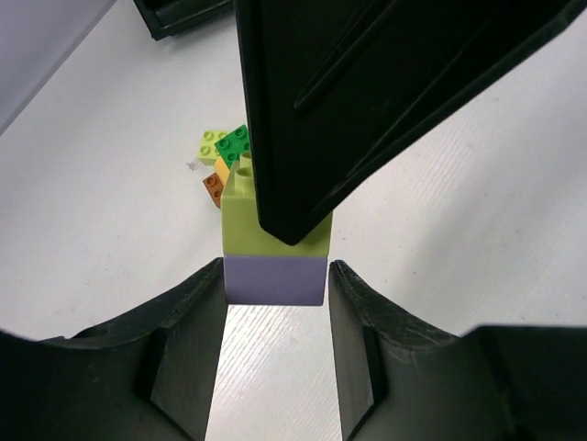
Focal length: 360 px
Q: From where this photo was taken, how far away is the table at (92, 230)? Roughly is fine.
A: The depth of the table at (92, 230) is 39 cm.
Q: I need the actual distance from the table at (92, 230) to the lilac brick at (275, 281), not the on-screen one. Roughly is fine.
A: Measured point to point, the table at (92, 230) and the lilac brick at (275, 281) are 34 cm apart.
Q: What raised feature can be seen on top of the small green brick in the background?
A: It has round raised studs on its top.
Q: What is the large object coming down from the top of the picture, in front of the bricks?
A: It is a large black object with a tapered, blunt end, which looks like part of a tool or another gripper.
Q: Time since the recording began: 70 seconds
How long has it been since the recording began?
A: It has been 70 seconds since the recording began.
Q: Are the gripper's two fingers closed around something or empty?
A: Closed around something
